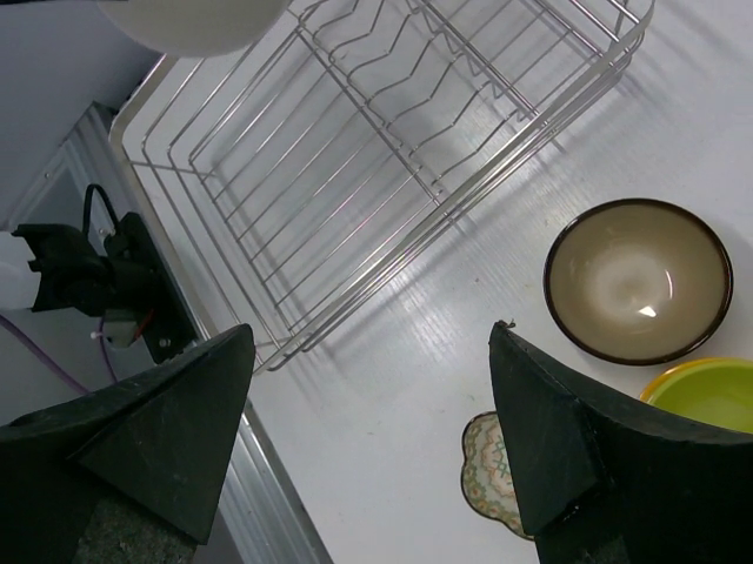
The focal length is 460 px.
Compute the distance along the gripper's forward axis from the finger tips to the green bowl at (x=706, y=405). The green bowl at (x=706, y=405): 4.6 centimetres.
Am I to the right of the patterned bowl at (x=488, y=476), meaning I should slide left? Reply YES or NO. NO
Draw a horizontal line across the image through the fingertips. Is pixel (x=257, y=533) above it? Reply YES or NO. NO.
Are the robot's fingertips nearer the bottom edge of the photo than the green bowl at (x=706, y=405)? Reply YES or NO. NO.
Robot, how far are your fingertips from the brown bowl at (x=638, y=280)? 28.3 centimetres from the fingertips.
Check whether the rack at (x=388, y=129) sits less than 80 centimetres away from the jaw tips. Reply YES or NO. YES
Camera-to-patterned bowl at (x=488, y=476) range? 38.3 centimetres, roughly.
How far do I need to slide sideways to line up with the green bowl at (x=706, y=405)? About 21.0 centimetres to the right.
